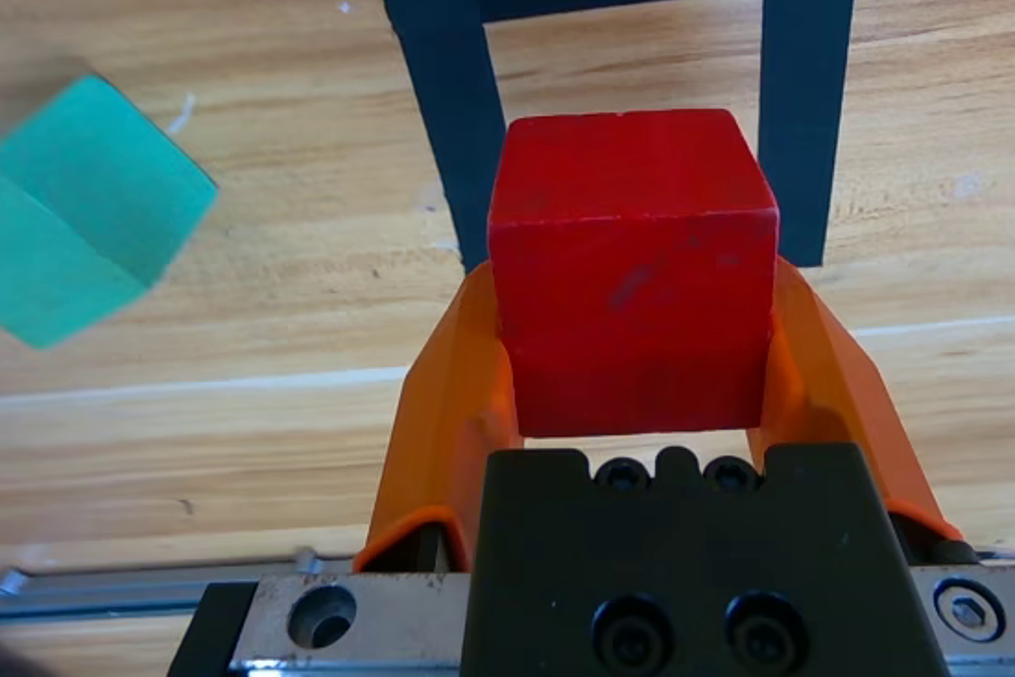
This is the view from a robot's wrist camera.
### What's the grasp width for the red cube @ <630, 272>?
Probably around 4.0 centimetres.

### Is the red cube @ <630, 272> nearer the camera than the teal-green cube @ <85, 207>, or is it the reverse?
Looks like the red cube.

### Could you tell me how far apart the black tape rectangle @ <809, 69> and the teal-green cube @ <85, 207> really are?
Best guess: 16.3 centimetres.

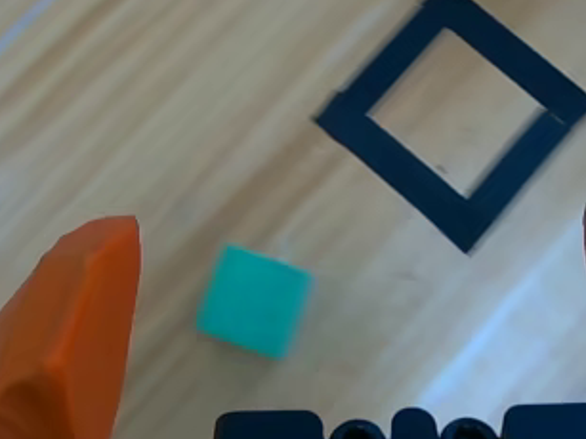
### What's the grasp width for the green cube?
Probably around 4.2 centimetres.

